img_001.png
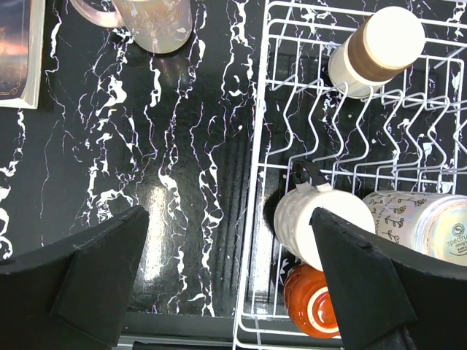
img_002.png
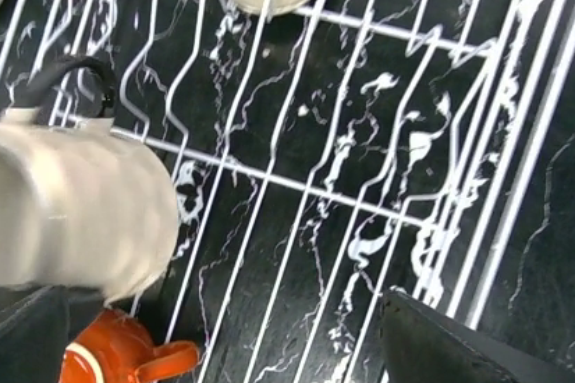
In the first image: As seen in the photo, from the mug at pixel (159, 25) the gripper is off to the right.
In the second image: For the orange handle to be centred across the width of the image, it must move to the right.
